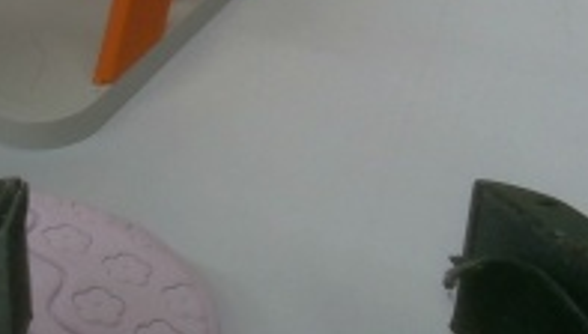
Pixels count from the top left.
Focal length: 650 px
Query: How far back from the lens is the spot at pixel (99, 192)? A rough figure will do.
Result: 20 centimetres.
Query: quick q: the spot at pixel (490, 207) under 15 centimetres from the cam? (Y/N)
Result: Y.
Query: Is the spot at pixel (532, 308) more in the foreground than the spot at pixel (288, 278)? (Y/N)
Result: Y.
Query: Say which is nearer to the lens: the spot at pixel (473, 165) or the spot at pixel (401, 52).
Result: The spot at pixel (473, 165).
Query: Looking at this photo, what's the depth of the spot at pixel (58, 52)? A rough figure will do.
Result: 25 centimetres.
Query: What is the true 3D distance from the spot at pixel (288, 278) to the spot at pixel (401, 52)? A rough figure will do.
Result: 13 centimetres.
